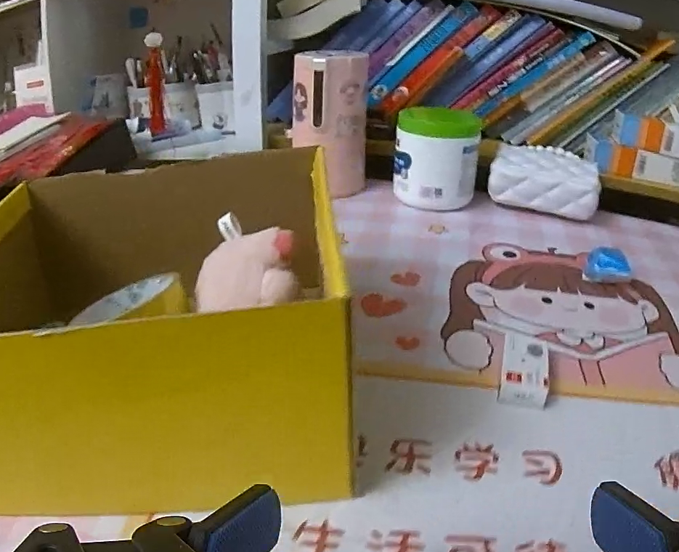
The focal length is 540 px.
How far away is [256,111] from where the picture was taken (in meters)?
0.68

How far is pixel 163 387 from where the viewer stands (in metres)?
0.21

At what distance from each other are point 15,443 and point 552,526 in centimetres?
27.0

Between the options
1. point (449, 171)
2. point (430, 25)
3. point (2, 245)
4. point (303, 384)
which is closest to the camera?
point (303, 384)

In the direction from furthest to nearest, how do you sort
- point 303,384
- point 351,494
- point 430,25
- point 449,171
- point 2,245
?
1. point 430,25
2. point 449,171
3. point 2,245
4. point 351,494
5. point 303,384

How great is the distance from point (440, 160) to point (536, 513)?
395mm

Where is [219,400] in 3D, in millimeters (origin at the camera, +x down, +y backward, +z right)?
(50, -218, -51)

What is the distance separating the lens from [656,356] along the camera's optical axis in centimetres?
35.7

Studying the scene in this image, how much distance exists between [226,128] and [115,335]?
74.9 centimetres

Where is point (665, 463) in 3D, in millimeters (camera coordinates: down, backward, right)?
(108, -265, 192)

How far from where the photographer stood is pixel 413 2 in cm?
65.2

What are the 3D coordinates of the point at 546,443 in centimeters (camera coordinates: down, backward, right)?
(9.6, -28.7, 11.9)

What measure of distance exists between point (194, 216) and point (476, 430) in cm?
24.7

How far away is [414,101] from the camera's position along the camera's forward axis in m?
0.69

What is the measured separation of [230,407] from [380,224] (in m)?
0.37

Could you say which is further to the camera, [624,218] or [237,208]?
[624,218]

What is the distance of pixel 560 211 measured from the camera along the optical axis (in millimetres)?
566

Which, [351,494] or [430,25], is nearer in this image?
[351,494]

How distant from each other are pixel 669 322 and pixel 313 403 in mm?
339

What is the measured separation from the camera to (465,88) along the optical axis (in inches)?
26.92

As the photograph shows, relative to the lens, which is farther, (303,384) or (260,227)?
(260,227)

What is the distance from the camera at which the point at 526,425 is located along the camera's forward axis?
302 mm

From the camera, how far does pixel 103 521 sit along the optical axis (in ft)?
0.81
